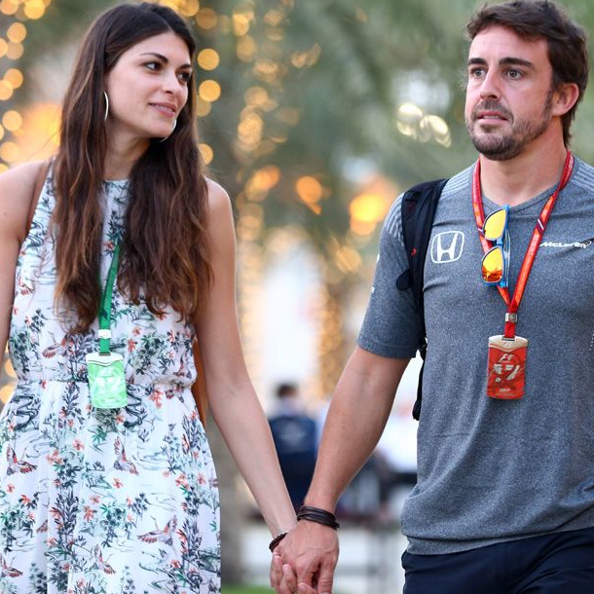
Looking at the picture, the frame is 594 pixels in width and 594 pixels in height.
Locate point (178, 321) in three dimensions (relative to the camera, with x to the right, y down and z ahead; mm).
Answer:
(-312, 66, 7943)

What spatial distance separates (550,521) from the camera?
734 cm

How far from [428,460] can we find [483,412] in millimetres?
329

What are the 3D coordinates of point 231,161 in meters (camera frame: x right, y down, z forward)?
(-0.49, -1.02, 22.55)

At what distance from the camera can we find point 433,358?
7780 millimetres

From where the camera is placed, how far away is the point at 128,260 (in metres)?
7.90

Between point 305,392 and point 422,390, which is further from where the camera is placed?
point 305,392

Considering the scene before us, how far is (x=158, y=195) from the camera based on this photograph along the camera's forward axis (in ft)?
26.6

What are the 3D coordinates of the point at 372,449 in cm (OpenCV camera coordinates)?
(21, 43, 852)

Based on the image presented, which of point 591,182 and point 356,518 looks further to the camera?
point 356,518

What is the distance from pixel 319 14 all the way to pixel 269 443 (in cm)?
1650

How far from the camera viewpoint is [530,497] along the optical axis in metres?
7.39

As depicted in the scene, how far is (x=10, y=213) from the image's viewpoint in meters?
7.89

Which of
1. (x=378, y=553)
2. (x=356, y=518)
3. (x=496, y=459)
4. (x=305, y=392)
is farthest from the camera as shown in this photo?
(x=305, y=392)

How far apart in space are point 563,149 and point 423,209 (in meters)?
0.41

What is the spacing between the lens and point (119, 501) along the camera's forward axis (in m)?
7.54

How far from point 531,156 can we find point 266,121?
19.1m

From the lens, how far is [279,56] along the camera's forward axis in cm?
2575

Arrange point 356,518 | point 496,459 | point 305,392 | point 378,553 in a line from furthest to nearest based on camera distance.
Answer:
point 305,392 → point 356,518 → point 378,553 → point 496,459

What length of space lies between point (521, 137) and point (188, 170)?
1.02 meters

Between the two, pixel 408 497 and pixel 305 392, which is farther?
pixel 305 392

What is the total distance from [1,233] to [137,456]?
0.73 m

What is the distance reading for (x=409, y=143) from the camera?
2540 cm
